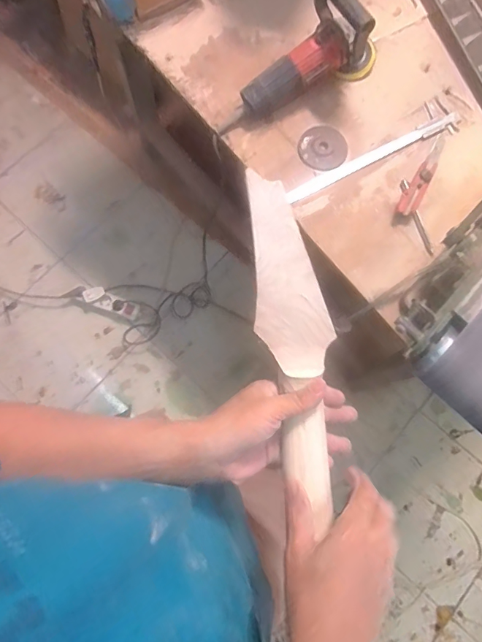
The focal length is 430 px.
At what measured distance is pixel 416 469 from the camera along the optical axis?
1276 millimetres

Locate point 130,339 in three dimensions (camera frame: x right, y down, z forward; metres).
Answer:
(-0.347, 0.051, 1.400)

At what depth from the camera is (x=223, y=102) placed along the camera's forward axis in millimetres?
775

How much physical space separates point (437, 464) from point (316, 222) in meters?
0.925

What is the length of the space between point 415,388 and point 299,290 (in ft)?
3.475

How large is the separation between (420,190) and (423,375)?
1.389 feet

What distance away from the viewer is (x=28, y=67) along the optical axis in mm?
1646

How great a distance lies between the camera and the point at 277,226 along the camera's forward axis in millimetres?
413

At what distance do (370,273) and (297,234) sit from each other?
0.336m

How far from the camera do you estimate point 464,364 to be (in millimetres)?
408

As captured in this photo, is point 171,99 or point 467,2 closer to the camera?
point 467,2

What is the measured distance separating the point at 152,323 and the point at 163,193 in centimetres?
44.3

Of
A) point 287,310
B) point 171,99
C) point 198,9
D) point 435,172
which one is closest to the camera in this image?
point 287,310

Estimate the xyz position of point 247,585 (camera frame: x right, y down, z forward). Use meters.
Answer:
(0.009, 0.265, 0.454)

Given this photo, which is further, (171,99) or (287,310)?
(171,99)

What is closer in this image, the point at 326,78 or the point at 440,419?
the point at 326,78

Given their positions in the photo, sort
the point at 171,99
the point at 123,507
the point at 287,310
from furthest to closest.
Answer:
the point at 171,99 → the point at 287,310 → the point at 123,507

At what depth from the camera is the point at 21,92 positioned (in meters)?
1.548

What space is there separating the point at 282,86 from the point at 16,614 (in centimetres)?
76.4

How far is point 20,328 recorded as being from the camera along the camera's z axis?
141.9 cm

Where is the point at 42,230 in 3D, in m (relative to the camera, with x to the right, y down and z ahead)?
(-0.662, -0.312, 1.476)

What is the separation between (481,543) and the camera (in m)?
1.246

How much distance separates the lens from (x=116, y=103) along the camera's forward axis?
152.4cm
